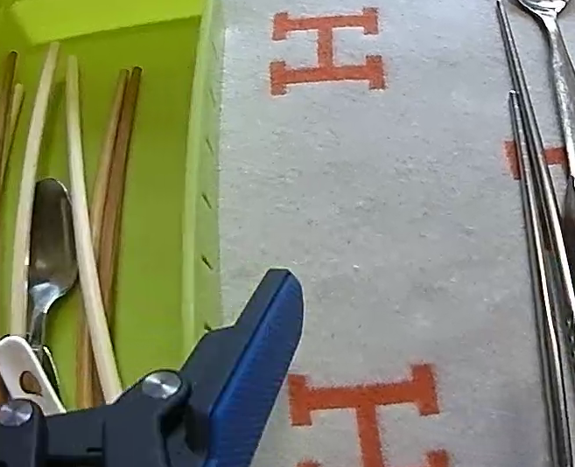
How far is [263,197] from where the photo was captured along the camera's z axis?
7.56 inches

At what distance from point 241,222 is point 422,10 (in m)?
0.121

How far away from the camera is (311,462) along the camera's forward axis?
157 millimetres

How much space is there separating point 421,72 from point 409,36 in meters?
0.020

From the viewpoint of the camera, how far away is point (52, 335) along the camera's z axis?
0.182 m

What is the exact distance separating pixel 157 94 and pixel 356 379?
0.441ft

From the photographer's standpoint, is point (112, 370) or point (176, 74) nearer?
point (112, 370)

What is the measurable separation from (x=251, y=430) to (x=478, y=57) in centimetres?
17.5

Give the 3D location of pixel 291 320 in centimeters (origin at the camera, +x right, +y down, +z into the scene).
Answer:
(0.0, 1.9, 11.9)

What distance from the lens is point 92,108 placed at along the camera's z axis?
215mm

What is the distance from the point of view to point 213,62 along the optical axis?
0.183 meters

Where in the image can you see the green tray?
(183, 94)

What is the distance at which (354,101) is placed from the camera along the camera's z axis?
202 mm

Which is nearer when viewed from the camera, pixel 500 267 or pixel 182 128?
pixel 500 267

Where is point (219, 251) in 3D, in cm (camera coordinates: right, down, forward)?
(-2.4, 0.7, 18.6)

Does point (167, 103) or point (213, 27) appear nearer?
point (213, 27)

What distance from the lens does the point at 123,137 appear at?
0.664 feet

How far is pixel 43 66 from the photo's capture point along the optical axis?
0.751 feet
